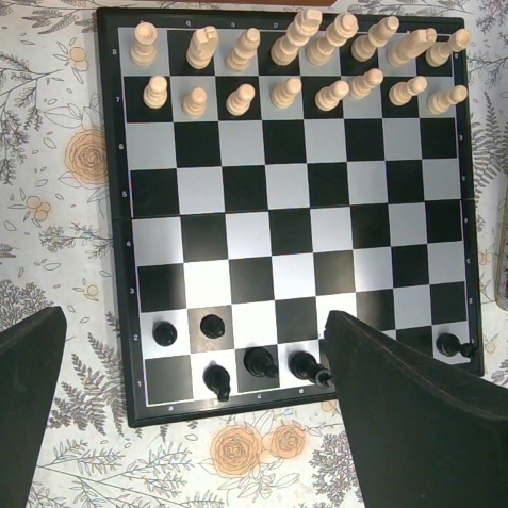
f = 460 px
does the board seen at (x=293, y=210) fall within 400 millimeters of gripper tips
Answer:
yes
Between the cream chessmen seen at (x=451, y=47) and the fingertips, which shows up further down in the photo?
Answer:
the fingertips
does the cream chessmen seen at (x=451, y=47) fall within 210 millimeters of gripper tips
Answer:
no
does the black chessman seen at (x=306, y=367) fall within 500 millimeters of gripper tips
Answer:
yes
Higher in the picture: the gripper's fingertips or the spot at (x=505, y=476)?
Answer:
the gripper's fingertips
